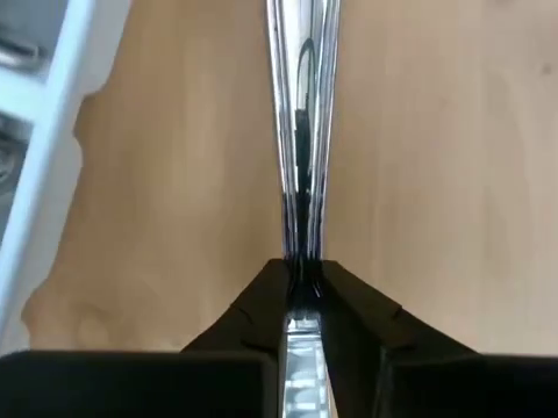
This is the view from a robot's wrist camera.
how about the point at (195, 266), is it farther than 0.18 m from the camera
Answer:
nope
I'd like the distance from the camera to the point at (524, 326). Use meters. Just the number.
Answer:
0.135
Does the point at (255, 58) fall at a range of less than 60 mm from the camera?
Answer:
nope
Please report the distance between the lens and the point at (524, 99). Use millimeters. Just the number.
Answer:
124
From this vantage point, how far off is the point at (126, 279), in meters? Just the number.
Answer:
0.119
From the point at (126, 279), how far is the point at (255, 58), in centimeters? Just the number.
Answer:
8.0
